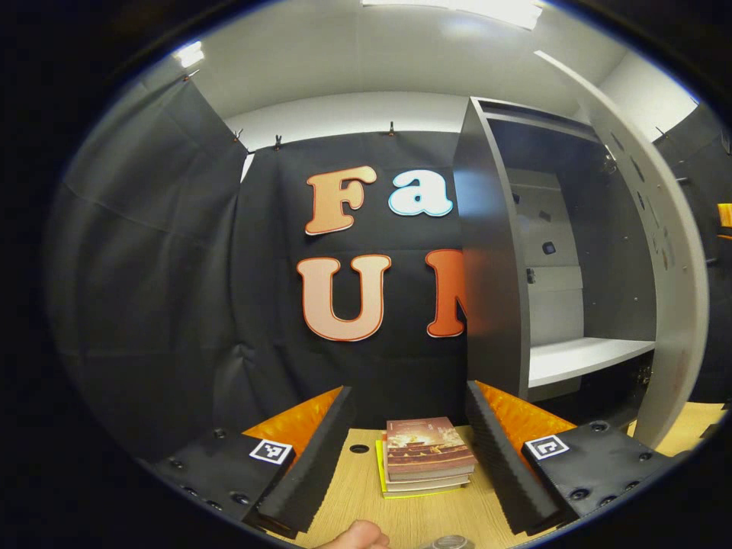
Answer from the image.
**Question:** distance the grey cabinet @ (x=488, y=267) and the point at (x=376, y=115)
A) 3944mm B) 17866mm C) 1853mm D) 8394mm
**Answer:** C

**Question:** Need the camera-distance difference: the point at (x=376, y=115) minus the white shelf @ (x=582, y=355).
A) 496mm B) 1280mm C) 797mm D) 309mm
**Answer:** B

**Question:** Which sits further from the lens, the grey cabinet @ (x=488, y=267) or the point at (x=373, y=368)?
A) the grey cabinet @ (x=488, y=267) B) the point at (x=373, y=368)
**Answer:** B

**Question:** Report the depth value at the point at (x=431, y=283).
A) 2969mm B) 1461mm C) 354mm D) 719mm
**Answer:** D

**Question:** What distance is the point at (x=569, y=282) from the camera at?
A) 1801mm B) 266mm C) 952mm D) 503mm
**Answer:** D

